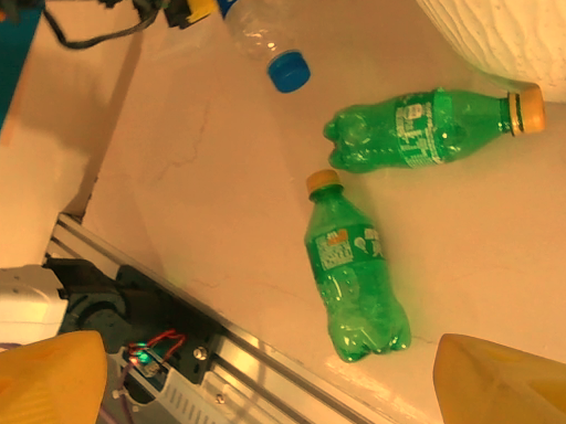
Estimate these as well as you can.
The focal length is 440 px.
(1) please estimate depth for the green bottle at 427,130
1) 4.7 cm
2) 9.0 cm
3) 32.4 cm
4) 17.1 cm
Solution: 3
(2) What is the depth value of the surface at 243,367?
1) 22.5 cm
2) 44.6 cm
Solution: 2
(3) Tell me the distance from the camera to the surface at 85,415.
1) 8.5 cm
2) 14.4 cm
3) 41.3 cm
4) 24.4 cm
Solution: 1
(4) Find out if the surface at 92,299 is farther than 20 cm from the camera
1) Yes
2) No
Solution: 1
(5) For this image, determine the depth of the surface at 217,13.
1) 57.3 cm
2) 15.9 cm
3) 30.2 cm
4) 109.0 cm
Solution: 1
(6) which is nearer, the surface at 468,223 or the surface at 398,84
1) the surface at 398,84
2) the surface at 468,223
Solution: 2
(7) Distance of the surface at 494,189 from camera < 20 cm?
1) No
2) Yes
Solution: 1
